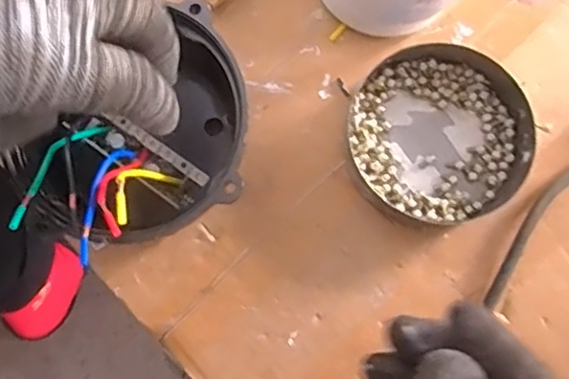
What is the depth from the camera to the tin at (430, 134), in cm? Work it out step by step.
Opposite edges: (346, 134), (536, 135)
True span across the line of sight ≈ 11.5 cm
Apparent span = sqrt((536 - 346)^2 + (135 - 134)^2) = 190 px
Focal length ≈ 630 px
Depth = focal length * true span / apparent span = 630 * 11.5 / 190 = 38.1 cm
